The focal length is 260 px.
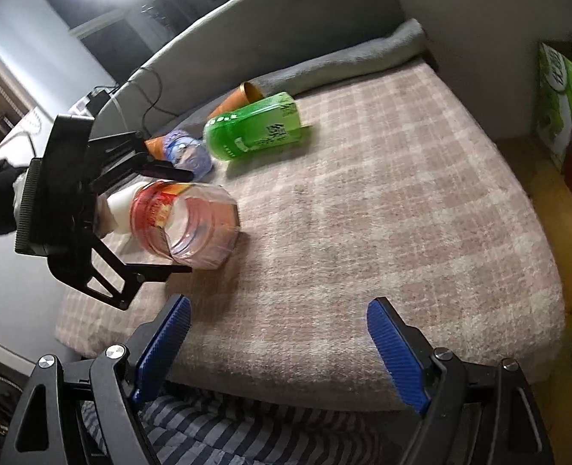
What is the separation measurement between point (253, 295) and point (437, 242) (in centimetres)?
14.6

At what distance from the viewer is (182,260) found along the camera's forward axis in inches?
8.38

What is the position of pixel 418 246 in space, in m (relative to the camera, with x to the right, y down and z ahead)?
(0.090, 0.010, 0.164)

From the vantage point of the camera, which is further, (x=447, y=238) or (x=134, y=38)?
(x=134, y=38)

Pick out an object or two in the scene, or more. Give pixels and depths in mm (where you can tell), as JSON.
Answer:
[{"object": "small clear blue bottle", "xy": [188, 158]}, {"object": "grey rolled blanket", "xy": [344, 62], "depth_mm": 313}, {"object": "green bottle", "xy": [254, 132], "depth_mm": 294}, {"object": "white cup", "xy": [121, 209], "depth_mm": 336}, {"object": "orange cup", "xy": [239, 98], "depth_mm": 337}]

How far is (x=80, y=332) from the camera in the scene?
1.057 feet

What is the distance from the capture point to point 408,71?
0.936 ft

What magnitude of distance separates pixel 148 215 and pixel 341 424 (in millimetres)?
337

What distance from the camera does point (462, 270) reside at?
138mm

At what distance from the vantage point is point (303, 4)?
29.2cm

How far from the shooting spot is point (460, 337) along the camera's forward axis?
0.388 ft

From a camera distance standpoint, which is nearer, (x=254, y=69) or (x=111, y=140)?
(x=111, y=140)

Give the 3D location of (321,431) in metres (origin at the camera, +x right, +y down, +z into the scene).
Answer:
(0.047, 0.249, 0.258)

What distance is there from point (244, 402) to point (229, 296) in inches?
6.65

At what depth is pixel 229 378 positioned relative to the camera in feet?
0.60

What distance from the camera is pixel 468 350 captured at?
0.11 m

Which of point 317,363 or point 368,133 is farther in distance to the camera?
point 368,133

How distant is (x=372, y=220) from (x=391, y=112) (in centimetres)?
14.9
